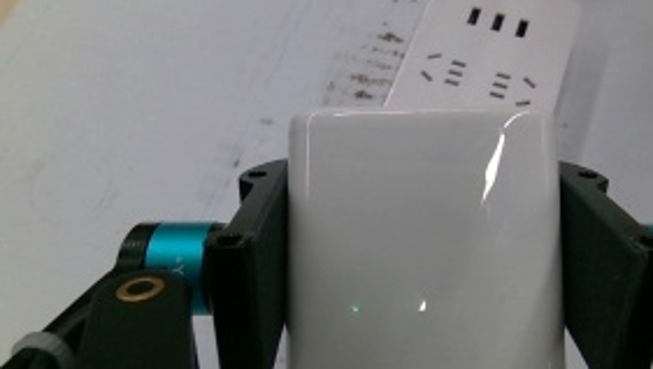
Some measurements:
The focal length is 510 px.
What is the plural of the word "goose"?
Geese
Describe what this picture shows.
A black gripper with teal parts holds a glossy white block with rounded corners, with a white power strip behind it on a smudged white surface.
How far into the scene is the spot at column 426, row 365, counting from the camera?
74 millimetres
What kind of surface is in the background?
A white surface with dark smudges
